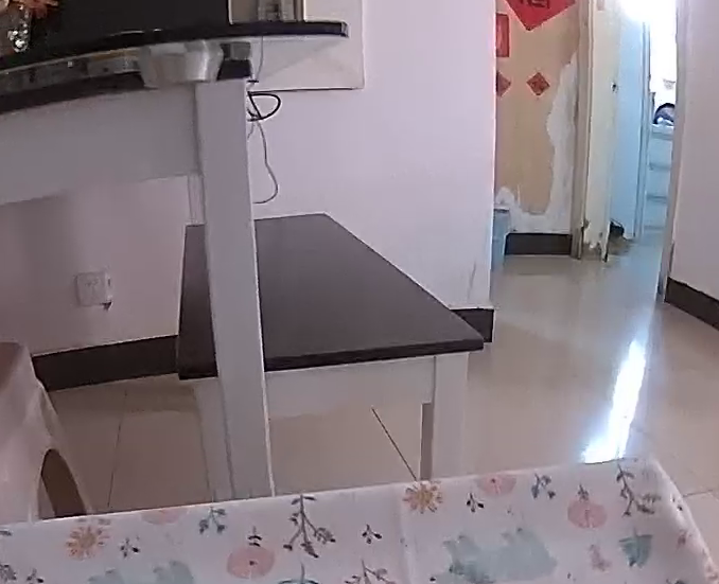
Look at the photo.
Along the camera's viewing axis, the point at [627, 260] is 10.9 ft out.
Straight-line distance, the point at [367, 112] to the point at [432, 225]: 1.2 ft.
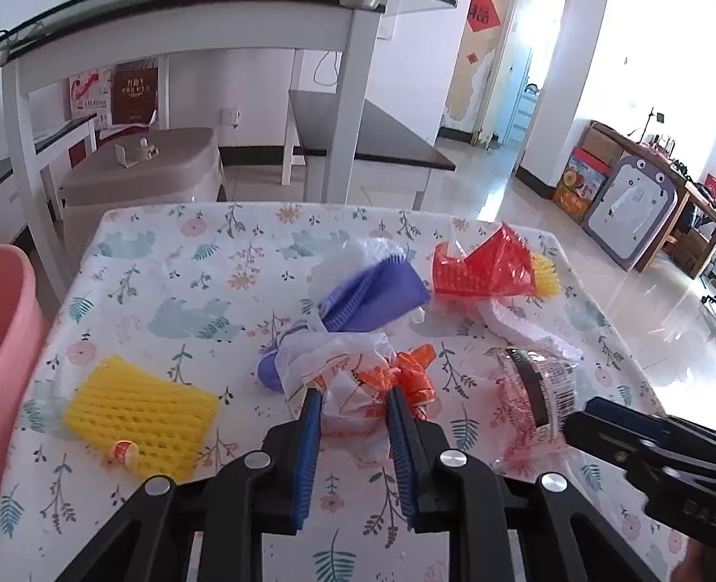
Along the camera's viewing axis, the point at [109, 470] is 0.4 ft out.
Straight-line distance, the point at [550, 106] to the point at [545, 229]: 3.6 ft.
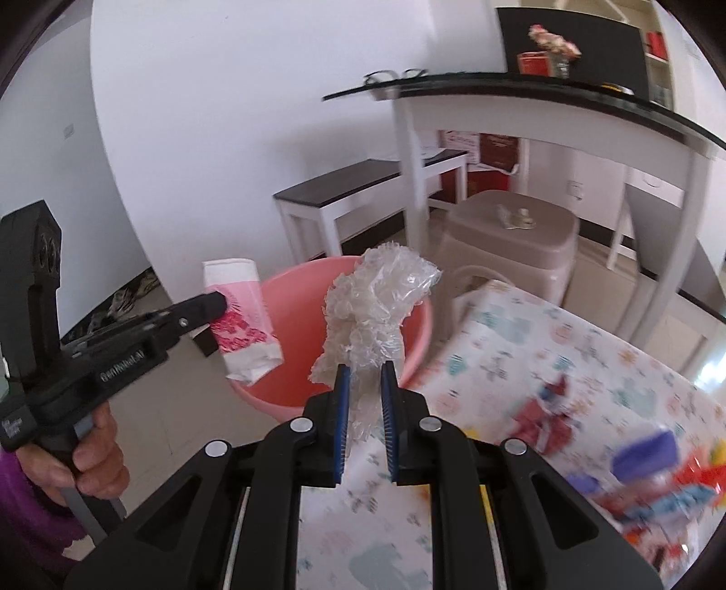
Along the camera's viewing axis, the point at [263, 242] is 3.4 ft out.
Straight-line distance, the point at [317, 537] to the point at [196, 99]: 3.5 ft.
